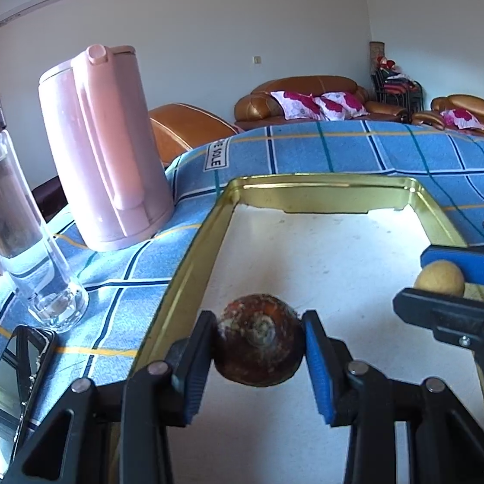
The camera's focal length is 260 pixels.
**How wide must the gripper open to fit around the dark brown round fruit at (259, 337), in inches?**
1.5 inches

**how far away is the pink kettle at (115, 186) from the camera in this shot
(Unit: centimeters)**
20.3 centimeters

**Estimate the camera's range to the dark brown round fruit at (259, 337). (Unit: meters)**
0.102 meters

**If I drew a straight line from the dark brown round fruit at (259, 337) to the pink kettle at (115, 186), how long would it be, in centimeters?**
18.5 centimeters

